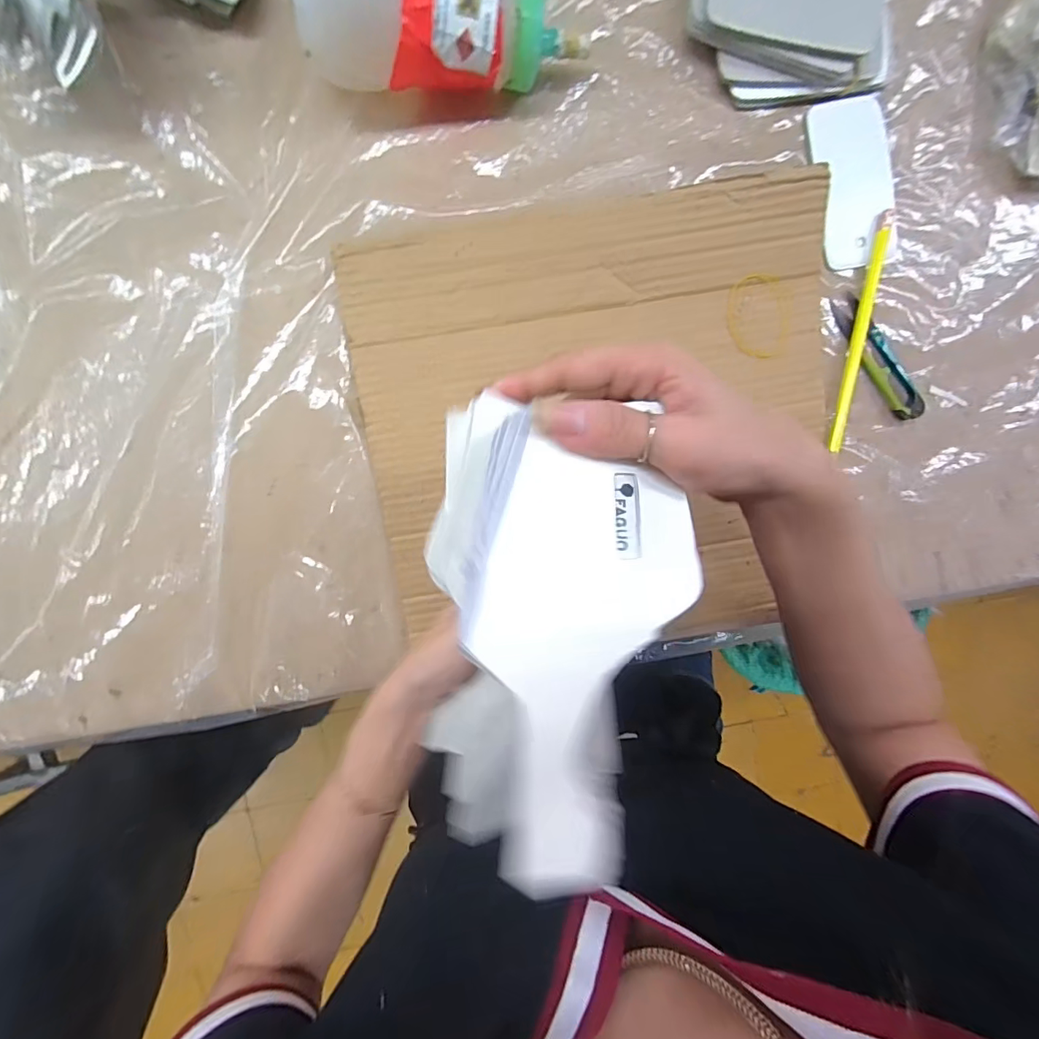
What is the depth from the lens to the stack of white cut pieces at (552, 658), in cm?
20.4
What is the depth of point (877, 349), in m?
0.329
